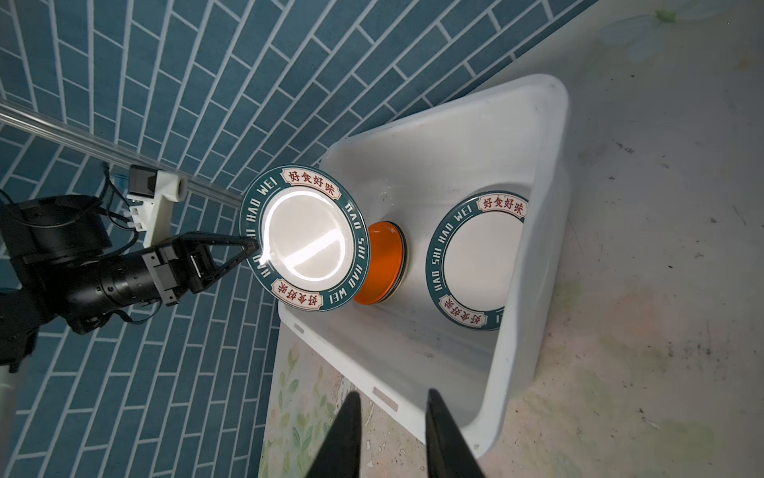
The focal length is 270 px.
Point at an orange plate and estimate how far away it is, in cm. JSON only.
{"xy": [386, 236], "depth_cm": 50.1}
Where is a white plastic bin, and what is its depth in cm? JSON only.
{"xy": [484, 142], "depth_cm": 34.0}
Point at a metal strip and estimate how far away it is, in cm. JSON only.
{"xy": [110, 150], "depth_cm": 64.2}
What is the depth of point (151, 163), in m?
0.697
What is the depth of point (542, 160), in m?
0.218
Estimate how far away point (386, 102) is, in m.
0.541
